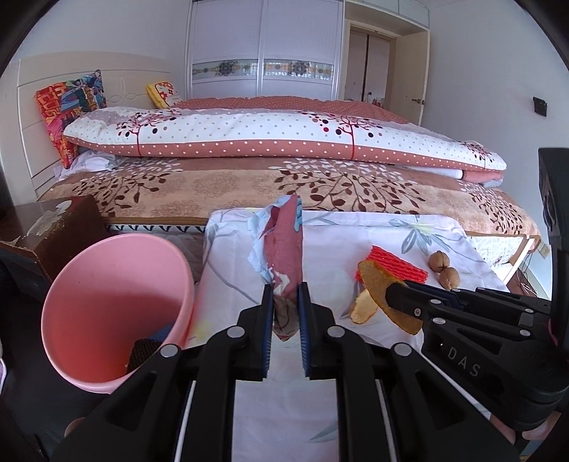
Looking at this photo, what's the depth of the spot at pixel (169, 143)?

About 506 mm.

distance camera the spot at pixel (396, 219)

About 379 mm.

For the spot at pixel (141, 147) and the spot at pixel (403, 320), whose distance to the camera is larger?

The spot at pixel (141, 147).

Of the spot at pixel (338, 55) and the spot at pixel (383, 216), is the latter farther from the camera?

No.

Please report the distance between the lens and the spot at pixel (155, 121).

About 497 mm.

